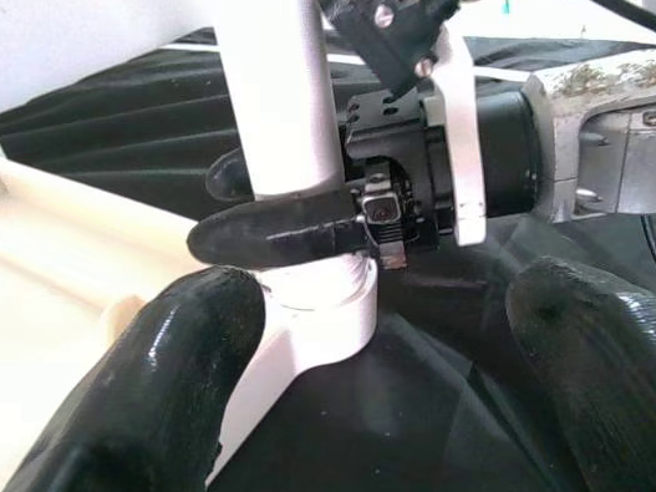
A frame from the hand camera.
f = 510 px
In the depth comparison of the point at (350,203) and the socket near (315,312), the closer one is the point at (350,203).
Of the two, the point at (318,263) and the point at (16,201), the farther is the point at (16,201).
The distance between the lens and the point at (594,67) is 6.6 inches.
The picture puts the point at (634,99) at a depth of 6.2 inches.
